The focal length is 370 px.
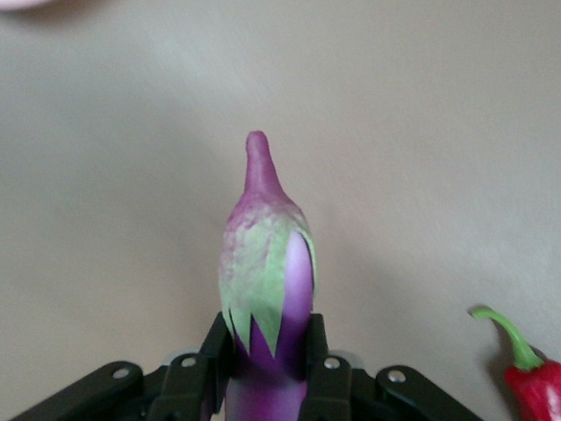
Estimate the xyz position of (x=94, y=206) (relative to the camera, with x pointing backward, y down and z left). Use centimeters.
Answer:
(-29.8, -0.3, 14.7)

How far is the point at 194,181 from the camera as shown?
286 millimetres

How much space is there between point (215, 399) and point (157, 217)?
0.190 metres

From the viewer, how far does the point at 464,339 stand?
0.269 meters

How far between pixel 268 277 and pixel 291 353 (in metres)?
0.029

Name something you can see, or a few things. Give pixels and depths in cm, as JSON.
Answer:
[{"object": "eggplant", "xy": [268, 292], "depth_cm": 12.2}]

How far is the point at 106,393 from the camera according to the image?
0.334 feet

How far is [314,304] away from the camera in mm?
281

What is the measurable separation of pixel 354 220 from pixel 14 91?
0.286 m

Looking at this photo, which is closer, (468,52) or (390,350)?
(468,52)

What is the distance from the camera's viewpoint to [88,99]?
293mm

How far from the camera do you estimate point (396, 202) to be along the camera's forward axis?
0.268 meters

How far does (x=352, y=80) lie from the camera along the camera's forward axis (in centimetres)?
26.6

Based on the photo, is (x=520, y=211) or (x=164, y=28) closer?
(x=520, y=211)

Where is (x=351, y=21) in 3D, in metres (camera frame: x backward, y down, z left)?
(-0.263, -0.135, -0.051)

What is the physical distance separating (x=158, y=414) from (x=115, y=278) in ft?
0.775

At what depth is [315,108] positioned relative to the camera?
271mm

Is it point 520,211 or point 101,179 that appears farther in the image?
point 101,179
